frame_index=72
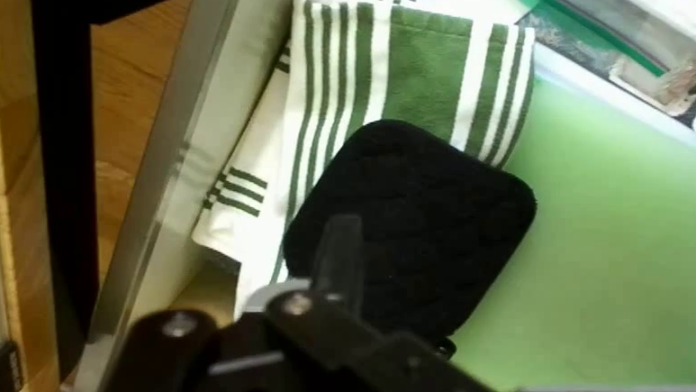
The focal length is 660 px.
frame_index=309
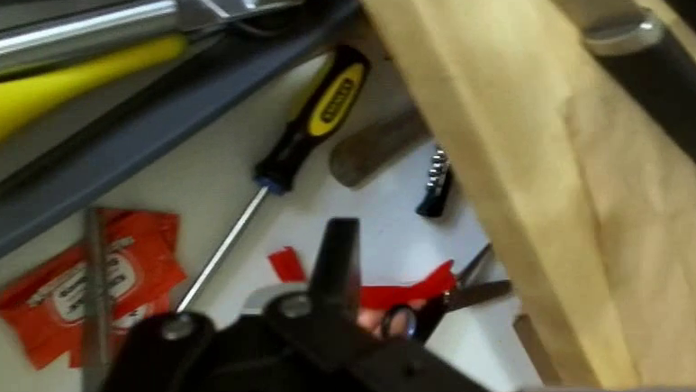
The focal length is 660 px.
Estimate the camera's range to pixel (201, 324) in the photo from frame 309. 11.2 cm or so.
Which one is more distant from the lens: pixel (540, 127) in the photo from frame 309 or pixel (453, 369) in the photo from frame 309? Pixel (540, 127) in the photo from frame 309 is deeper.
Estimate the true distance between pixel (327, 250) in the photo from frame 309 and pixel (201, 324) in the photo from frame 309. Around 3.6 cm, point to point.
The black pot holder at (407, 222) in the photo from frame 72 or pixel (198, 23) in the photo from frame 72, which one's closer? The closer one is pixel (198, 23) in the photo from frame 72.
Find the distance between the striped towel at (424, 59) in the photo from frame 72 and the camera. 43.5 cm or so.
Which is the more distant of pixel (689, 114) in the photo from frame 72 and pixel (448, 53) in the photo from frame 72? Pixel (689, 114) in the photo from frame 72 lies farther out.
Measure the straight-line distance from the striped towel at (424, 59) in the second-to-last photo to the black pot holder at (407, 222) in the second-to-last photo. Roughly 11.6 cm.
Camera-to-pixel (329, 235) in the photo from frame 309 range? Pixel (329, 235) in the photo from frame 309 sits about 14.7 cm away.
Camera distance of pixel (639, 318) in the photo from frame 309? Estimated at 26.3 cm.
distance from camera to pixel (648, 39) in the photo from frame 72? The depth is 45.9 cm.
